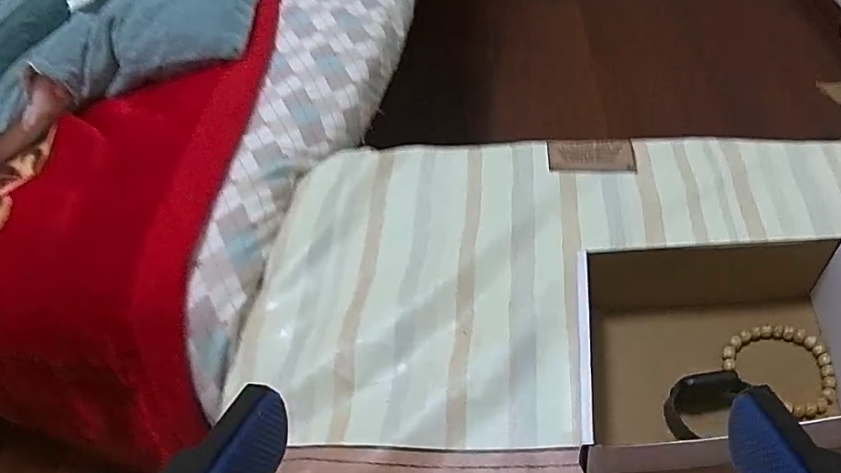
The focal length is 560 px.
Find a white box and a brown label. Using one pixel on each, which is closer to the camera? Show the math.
White box: pixel (659, 315), depth ≈ 37.3 cm
Brown label: pixel (568, 155), depth ≈ 47.6 cm
Comparison: 37.3 < 47.6
Answer: white box
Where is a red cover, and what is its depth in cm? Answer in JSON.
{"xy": [43, 302], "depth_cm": 38.2}
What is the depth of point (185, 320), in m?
0.378
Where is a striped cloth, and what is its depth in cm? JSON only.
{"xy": [416, 302], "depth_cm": 40.0}
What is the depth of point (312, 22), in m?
0.645
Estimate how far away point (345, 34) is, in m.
0.644
